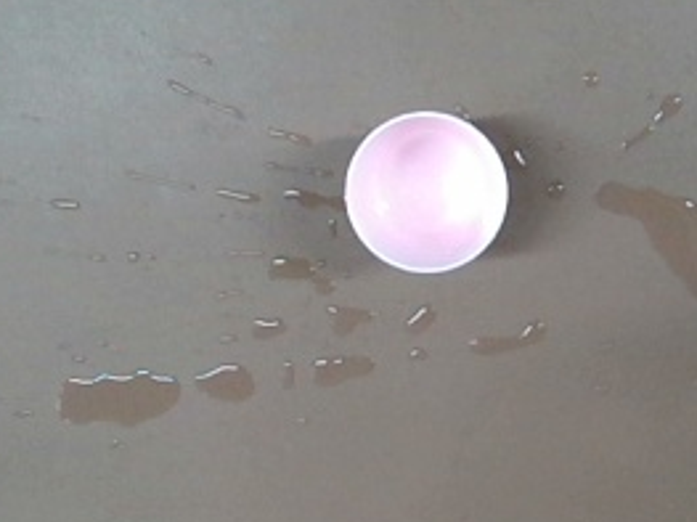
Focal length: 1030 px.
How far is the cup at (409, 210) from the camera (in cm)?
50.2
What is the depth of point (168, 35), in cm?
55.2
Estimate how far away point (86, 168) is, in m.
0.57
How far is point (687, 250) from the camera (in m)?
0.58
